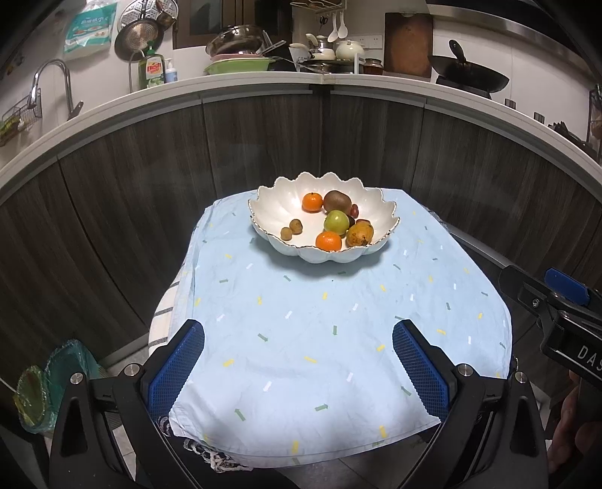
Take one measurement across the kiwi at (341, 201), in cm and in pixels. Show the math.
Real span: about 6.1 cm
Opposite edges: (323, 200), (352, 203)
Span in pixels = sqrt((352 - 323)^2 + (203 - 200)^2) = 29 px
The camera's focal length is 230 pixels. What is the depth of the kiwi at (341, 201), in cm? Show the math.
Depth = focal length * real span / span in pixels = 230 * 6.1 / 29 = 48.4 cm
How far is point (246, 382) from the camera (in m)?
0.233
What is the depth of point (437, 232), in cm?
45.1
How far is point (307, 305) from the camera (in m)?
0.325
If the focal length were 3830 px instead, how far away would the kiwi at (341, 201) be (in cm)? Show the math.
Depth = focal length * real span / span in pixels = 3830 * 6.1 / 29 = 805.6 cm
